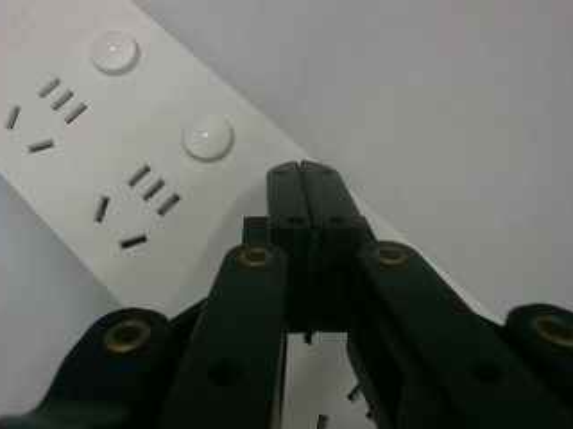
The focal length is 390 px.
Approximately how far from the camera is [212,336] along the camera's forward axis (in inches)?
2.23

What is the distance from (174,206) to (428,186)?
3.64 inches

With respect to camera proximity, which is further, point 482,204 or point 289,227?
point 482,204

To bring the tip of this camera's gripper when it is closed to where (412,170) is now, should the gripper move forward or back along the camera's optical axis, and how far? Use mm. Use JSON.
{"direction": "forward", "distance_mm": 36}

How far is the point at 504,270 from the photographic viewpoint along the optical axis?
5.52 inches

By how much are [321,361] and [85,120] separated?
99 mm

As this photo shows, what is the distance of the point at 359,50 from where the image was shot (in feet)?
0.520

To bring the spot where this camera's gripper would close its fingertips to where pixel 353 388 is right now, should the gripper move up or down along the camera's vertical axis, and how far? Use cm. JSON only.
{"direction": "down", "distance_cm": 4.4}

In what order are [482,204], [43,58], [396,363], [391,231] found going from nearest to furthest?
1. [396,363]
2. [391,231]
3. [43,58]
4. [482,204]

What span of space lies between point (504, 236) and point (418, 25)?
0.091 m

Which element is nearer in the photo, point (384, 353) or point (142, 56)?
point (384, 353)

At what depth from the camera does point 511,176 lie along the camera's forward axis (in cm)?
14.8

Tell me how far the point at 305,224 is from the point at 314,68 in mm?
96

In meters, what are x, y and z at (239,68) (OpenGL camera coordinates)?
(-0.019, 0.059, -0.156)

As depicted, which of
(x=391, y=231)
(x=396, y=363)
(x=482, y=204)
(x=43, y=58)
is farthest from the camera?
(x=482, y=204)

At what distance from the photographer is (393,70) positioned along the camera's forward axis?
0.157 metres

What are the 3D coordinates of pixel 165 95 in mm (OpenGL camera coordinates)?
(-38, 37, -119)

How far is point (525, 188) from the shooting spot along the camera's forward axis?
5.79 inches

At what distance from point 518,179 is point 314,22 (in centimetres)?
10.1

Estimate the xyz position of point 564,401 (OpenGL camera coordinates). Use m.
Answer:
(0.037, -0.025, -0.053)

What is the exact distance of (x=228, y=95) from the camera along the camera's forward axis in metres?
0.120

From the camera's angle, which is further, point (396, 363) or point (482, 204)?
point (482, 204)

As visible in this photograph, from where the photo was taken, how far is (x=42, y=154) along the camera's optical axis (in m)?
0.114

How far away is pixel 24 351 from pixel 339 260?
0.120m

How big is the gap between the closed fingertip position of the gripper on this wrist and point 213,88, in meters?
0.051

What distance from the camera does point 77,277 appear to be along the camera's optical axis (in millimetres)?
137

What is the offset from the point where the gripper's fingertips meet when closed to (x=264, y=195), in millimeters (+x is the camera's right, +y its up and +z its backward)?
(-12, 7, -1)
